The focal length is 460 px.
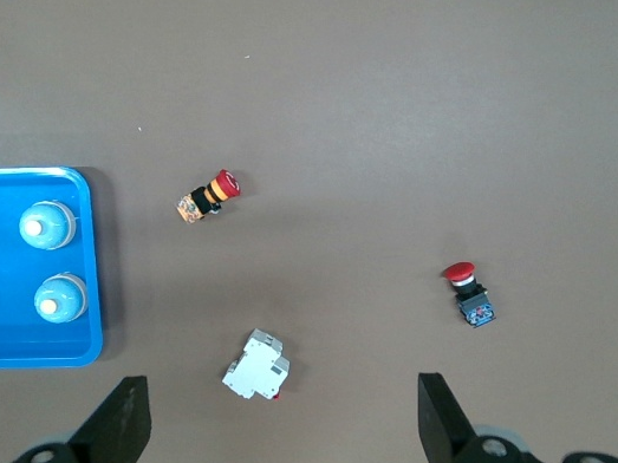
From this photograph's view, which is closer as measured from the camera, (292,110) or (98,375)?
(292,110)

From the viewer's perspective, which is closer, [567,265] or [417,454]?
[567,265]

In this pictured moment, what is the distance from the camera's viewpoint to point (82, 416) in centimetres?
65.0

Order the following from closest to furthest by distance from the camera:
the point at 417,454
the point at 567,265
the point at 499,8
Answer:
1. the point at 499,8
2. the point at 567,265
3. the point at 417,454

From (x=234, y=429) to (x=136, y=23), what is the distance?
0.556m

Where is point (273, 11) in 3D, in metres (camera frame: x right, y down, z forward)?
(-0.044, -0.275, 0.560)

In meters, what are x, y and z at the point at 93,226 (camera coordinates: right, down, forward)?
(-0.287, -0.007, 0.610)

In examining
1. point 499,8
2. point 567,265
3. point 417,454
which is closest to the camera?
point 499,8

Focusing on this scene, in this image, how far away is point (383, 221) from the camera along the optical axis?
1.945ft

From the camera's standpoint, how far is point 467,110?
1.865ft

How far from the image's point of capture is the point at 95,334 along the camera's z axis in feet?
1.957

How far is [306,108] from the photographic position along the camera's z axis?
0.576 metres

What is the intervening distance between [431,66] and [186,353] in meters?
0.497

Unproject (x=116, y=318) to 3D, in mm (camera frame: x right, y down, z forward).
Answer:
(-263, 118, 628)

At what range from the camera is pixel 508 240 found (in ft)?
1.936

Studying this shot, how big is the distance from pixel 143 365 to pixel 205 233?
0.206m

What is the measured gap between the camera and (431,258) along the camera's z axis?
1.959 feet

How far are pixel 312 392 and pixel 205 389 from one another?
0.148m

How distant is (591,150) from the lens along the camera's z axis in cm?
56.9

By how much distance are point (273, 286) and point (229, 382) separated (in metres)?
0.134

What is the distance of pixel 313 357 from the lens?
0.624 m

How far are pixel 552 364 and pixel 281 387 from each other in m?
0.366
